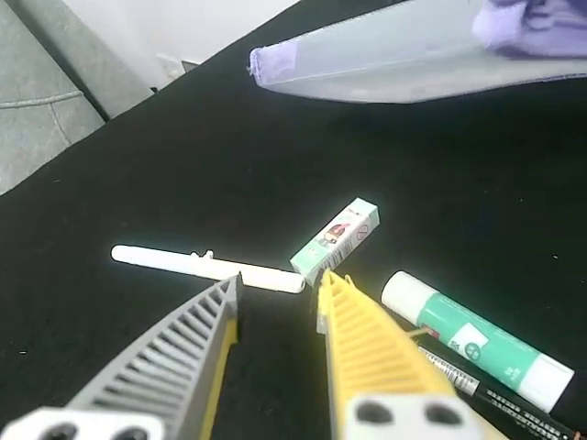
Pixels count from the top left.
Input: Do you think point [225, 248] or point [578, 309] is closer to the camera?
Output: point [578, 309]
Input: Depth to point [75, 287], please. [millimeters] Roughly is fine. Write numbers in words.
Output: three hundred nine millimetres
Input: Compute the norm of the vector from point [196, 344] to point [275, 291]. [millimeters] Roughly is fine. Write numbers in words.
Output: one hundred sixty millimetres
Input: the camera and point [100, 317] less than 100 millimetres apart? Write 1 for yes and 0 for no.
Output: 0
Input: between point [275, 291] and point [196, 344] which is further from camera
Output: point [275, 291]
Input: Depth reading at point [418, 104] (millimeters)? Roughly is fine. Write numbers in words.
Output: three hundred forty-one millimetres
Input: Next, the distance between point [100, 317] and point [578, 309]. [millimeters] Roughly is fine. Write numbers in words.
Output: two hundred seventy-seven millimetres
